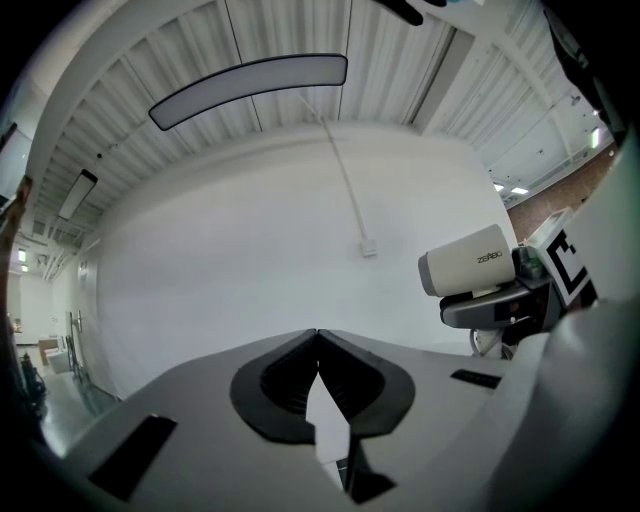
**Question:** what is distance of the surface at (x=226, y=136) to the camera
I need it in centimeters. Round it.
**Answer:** 90

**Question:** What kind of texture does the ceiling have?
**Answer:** The white ceiling has a ridged, corrugated texture.

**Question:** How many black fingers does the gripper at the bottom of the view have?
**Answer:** The gripper has two black fingers.

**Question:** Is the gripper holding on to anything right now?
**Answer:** No, the gripper doesn't appear to be holding anything.

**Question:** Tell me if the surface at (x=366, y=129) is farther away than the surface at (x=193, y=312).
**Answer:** yes

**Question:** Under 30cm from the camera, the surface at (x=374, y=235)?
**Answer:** no

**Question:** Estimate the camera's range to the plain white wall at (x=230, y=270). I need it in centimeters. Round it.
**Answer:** 71

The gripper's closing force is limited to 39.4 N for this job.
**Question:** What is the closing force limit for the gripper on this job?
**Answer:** The closing force limit is 39.4 N.

